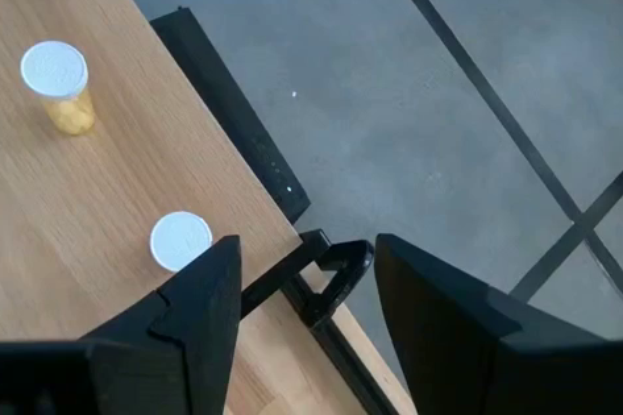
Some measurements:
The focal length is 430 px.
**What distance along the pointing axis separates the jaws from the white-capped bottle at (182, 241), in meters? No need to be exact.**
0.07 m

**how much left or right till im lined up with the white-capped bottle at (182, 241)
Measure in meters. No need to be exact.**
left by 0.05 m

